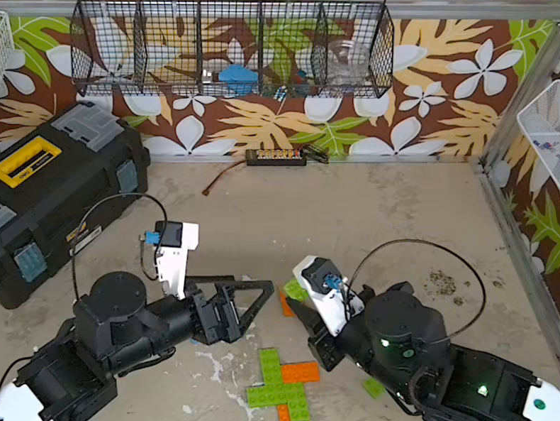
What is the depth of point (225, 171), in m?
1.22
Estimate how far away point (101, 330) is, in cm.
50.4
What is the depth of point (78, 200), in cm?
96.3
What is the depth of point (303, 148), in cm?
125.2
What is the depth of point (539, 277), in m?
1.09
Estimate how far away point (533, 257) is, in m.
1.12
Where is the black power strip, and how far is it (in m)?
(252, 158), 1.226 m
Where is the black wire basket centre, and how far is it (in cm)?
(178, 37), 100.4 cm
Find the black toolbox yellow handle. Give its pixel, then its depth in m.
(1, 230), 0.884 m
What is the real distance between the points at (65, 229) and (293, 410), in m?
0.51
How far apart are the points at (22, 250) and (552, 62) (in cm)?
107.2
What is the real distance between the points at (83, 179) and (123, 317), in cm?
51.8
